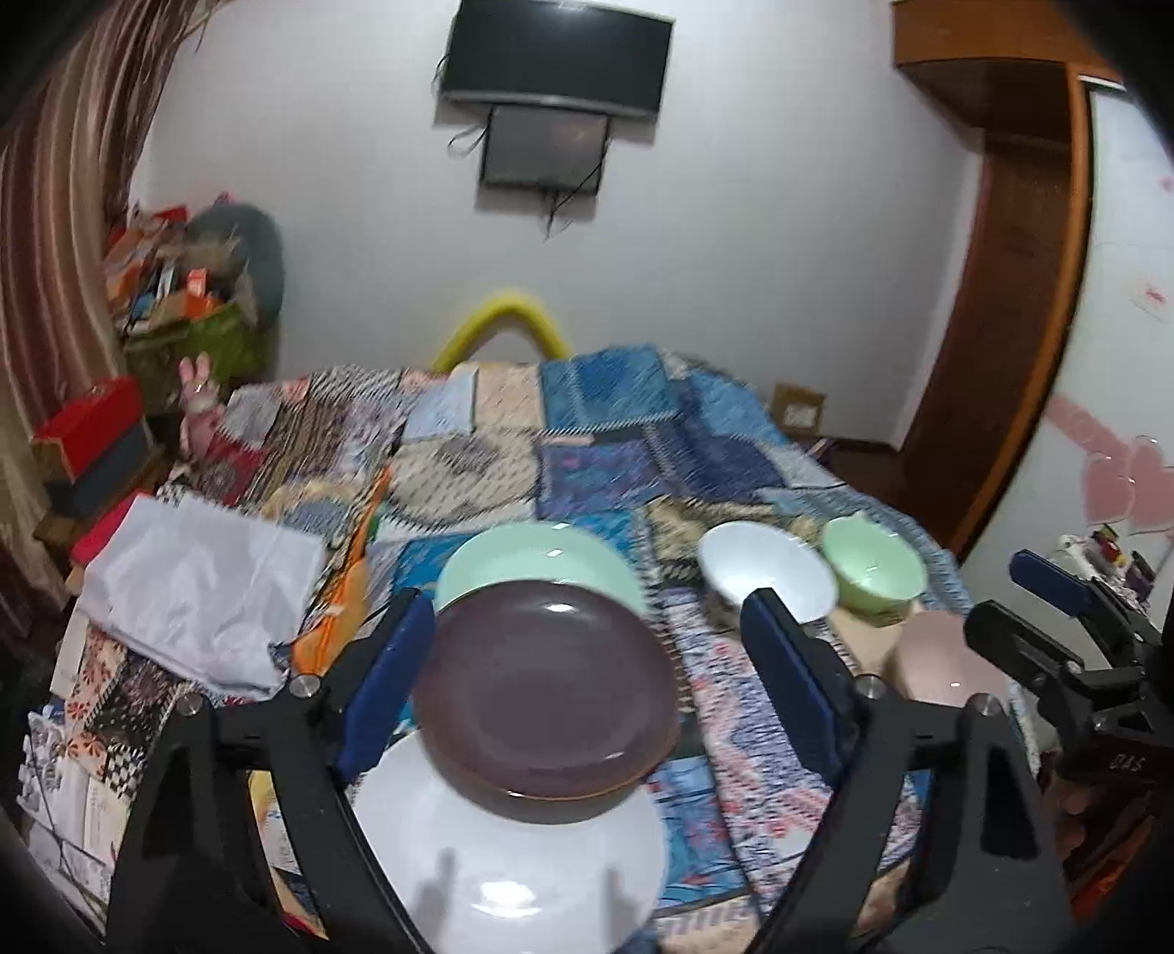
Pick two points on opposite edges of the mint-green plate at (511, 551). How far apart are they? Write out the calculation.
True size ~ 17.7 cm
Opposite edges: (445, 565), (632, 570)
Size in the image = sqrt((632 - 445)**2 + (570 - 565)**2) = 187 px
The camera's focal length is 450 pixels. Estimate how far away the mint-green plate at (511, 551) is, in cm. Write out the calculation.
Distance from the camera = focal length * true size / size in the image = 450 * 17.7 / 187 = 42.6 cm
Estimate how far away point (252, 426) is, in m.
0.746
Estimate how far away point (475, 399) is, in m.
0.859
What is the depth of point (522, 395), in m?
0.881
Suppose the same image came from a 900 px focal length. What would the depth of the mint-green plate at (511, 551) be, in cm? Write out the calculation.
Distance from the camera = focal length * true size / size in the image = 900 * 17.7 / 187 = 85.2 cm
